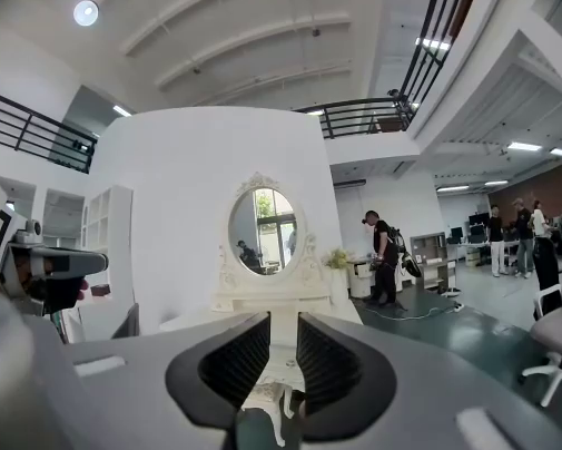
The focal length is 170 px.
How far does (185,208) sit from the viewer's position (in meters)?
1.422

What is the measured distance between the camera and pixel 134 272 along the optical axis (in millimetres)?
1555

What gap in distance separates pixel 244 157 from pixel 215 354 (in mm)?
1413

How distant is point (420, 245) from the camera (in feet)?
11.024

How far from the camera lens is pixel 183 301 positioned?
1341 mm

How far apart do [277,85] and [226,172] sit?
4983 millimetres

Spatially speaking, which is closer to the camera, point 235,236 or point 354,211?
point 235,236

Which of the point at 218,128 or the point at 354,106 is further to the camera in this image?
the point at 354,106

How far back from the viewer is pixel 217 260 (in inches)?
49.90

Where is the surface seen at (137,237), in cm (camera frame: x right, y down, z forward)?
(-163.8, 13.2, 159.0)

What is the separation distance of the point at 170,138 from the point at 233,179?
1116mm

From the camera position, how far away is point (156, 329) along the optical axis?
1408 mm

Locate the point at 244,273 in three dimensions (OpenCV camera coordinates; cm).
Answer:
(-26.6, 34.8, 117.2)

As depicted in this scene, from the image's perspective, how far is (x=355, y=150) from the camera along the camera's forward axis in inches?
111.15

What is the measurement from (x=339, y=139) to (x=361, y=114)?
90.6 centimetres

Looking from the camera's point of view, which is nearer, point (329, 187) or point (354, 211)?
point (329, 187)

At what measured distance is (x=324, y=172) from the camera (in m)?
1.154
